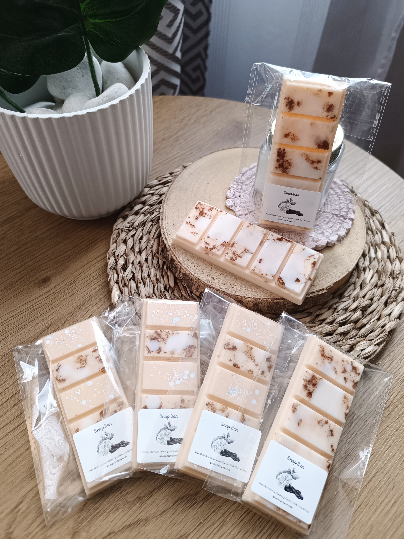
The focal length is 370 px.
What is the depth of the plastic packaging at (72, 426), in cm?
28.0
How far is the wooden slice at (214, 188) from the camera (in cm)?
37.0
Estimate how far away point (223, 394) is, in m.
0.264
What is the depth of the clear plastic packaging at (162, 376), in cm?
27.7
